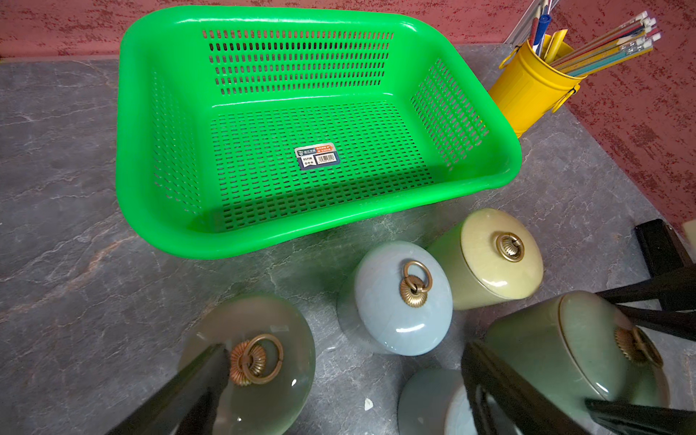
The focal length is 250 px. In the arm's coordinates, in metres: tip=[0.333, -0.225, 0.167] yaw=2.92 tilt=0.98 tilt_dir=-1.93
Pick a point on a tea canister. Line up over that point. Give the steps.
Tea canister: pixel (395, 298)
Going straight down, the gripper lands at: (311, 357)
Offset right in the picture ≈ 0.049 m
Offset up in the picture ≈ 0.035 m
Picture right, in the arm's axes = (cos(yaw), sin(yaw)) = (cos(2.92), sin(2.92)) = (-0.976, 0.220)
Picture up, in the arm's axes = (-sin(yaw), cos(yaw)) = (-0.220, -0.976)
Move = offset right × picture right + offset up × picture up = 0.049 × (-0.976, 0.220) + 0.035 × (-0.220, -0.976) = (-0.056, -0.023) m
Target = tip + move = (0.333, -0.225) + (-0.056, -0.023) = (0.277, -0.248) m
Length of the move = √((-0.056)² + (-0.023)²) = 0.061 m
Lined up before the move (within 0.02 m)? 0.061 ≥ 0.02, so no
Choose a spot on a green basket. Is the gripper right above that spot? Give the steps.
Green basket: pixel (243, 85)
Going straight down, the gripper lands at: (311, 357)
Offset right in the picture ≈ -0.112 m
Offset up in the picture ≈ 0.293 m
Picture right, in the arm's axes = (cos(yaw), sin(yaw)) = (cos(2.92), sin(2.92)) = (-0.976, 0.220)
Picture up, in the arm's axes = (-sin(yaw), cos(yaw)) = (-0.220, -0.976)
Move = offset right × picture right + offset up × picture up = -0.112 × (-0.976, 0.220) + 0.293 × (-0.220, -0.976) = (0.045, -0.311) m
Target = tip + move = (0.333, -0.225) + (0.045, -0.311) = (0.378, -0.536) m
Length of the move = √(0.045² + (-0.311)²) = 0.314 m
Lined up (within 0.02 m)? 0.314 ≥ 0.02, so no
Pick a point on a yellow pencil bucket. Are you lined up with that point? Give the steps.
Yellow pencil bucket: pixel (533, 88)
Going straight down, the gripper lands at: (311, 357)
Offset right in the picture ≈ 0.292 m
Offset up in the picture ≈ 0.323 m
Picture right, in the arm's axes = (cos(yaw), sin(yaw)) = (cos(2.92), sin(2.92)) = (-0.976, 0.220)
Picture up, in the arm's axes = (-sin(yaw), cos(yaw)) = (-0.220, -0.976)
Move = offset right × picture right + offset up × picture up = 0.292 × (-0.976, 0.220) + 0.323 × (-0.220, -0.976) = (-0.356, -0.251) m
Target = tip + move = (0.333, -0.225) + (-0.356, -0.251) = (-0.023, -0.476) m
Length of the move = √((-0.356)² + (-0.251)²) = 0.436 m
Lined up (within 0.02 m)? 0.436 ≥ 0.02, so no
